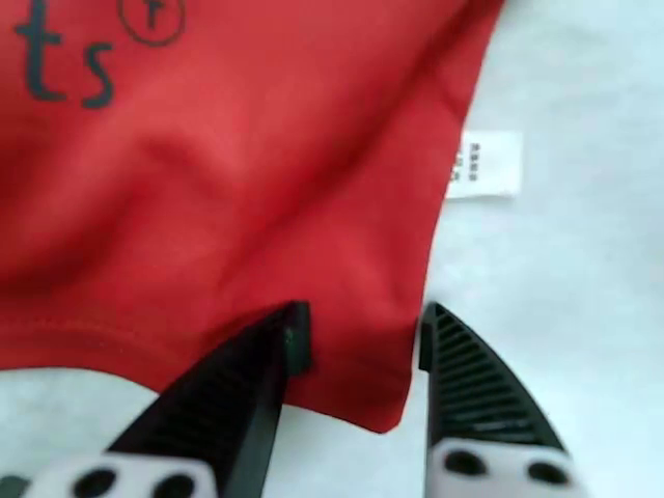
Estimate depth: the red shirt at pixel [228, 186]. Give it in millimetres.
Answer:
115 mm
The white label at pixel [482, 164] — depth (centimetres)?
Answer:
11.2 cm
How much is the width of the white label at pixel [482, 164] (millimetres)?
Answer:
16 mm
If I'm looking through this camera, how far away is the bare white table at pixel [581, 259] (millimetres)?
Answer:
117 mm
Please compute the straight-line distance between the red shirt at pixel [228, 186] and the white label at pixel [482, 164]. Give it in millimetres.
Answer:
62 mm
